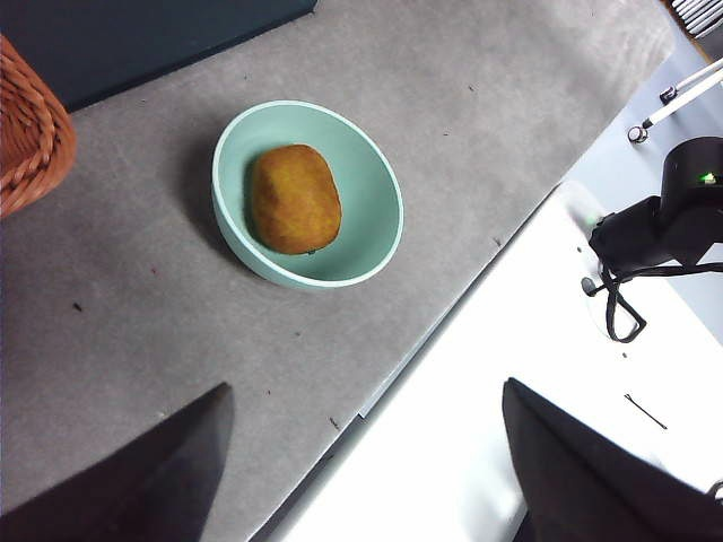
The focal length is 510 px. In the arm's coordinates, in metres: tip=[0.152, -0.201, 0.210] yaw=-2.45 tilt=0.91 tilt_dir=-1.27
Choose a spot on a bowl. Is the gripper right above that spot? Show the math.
Bowl: at (365, 243)
Where the gripper would land: (216, 468)
Gap right in the picture: about 0.072 m
Gap up in the picture: about 0.139 m
Picture right, in the arm's axes = (cos(yaw), sin(yaw)) = (cos(-2.45), sin(-2.45)) = (-0.770, -0.638)
Picture up, in the arm's axes = (-sin(yaw), cos(yaw)) = (0.638, -0.770)
Move = gap right * picture right + gap up * picture up = 0.072 * (-0.770, -0.638) + 0.139 * (0.638, -0.770) = (0.033, -0.153) m
New position = tip + move = (0.152, -0.201) + (0.033, -0.153) = (0.185, -0.354) m
Distance to move = sqrt(0.033^2 + (-0.153)^2) = 0.157 m
Lined up (within 0.02 m)? 0.157 >= 0.02, so no
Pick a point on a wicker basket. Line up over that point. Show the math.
Wicker basket: at (36, 130)
Where the gripper would land: (216, 468)
Gap right in the picture: about -0.110 m
Gap up in the picture: about 0.132 m
Picture right, in the arm's axes = (cos(yaw), sin(yaw)) = (cos(-2.45), sin(-2.45)) = (-0.770, -0.638)
Picture up, in the arm's axes = (-sin(yaw), cos(yaw)) = (0.638, -0.770)
Move = gap right * picture right + gap up * picture up = -0.110 * (-0.770, -0.638) + 0.132 * (0.638, -0.770) = (0.169, -0.031) m
New position = tip + move = (0.152, -0.201) + (0.169, -0.031) = (0.321, -0.232) m
Distance to move = sqrt(0.169^2 + (-0.031)^2) = 0.172 m
Lined up to begin with (within 0.02 m)? 0.172 >= 0.02, so no
